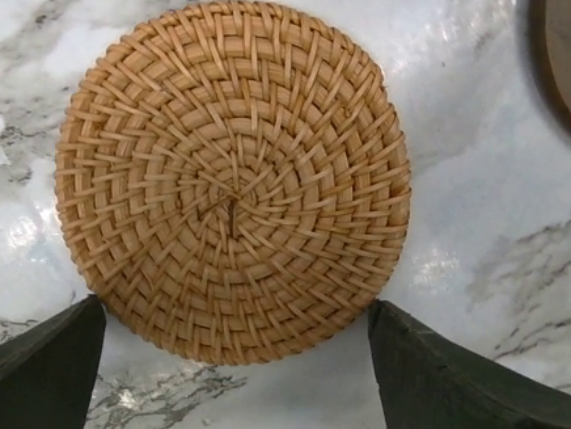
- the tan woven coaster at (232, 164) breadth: 93 millimetres.
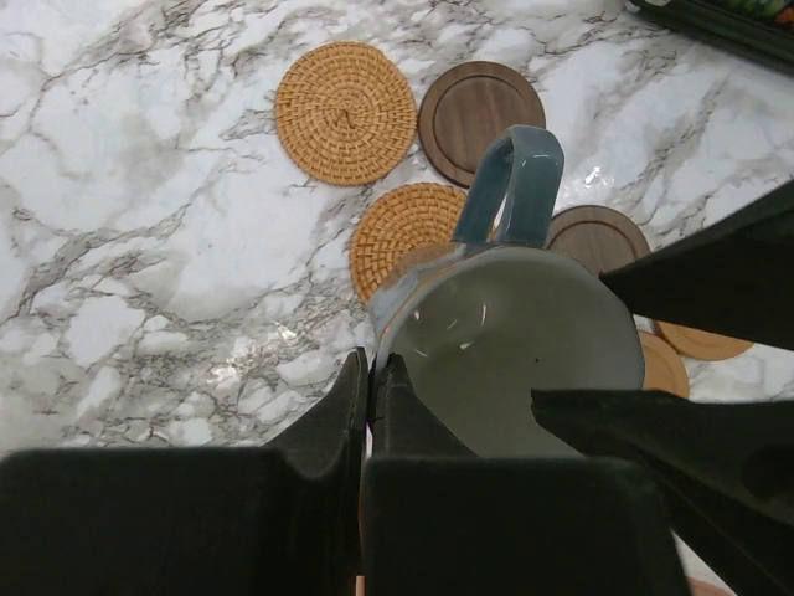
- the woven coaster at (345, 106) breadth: 99 millimetres.
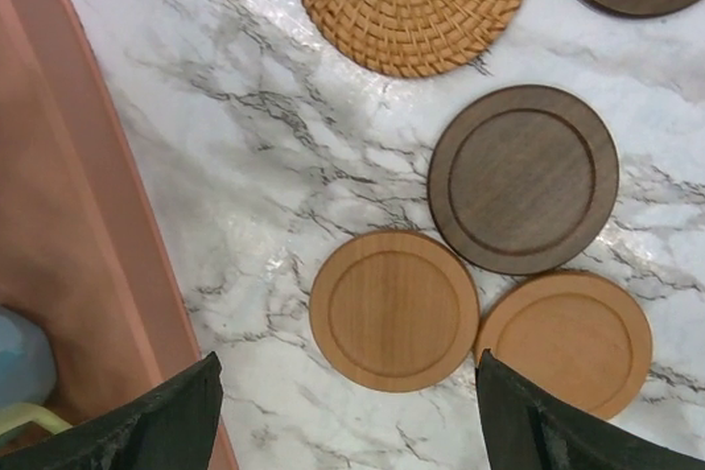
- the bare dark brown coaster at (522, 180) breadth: 89 millimetres.
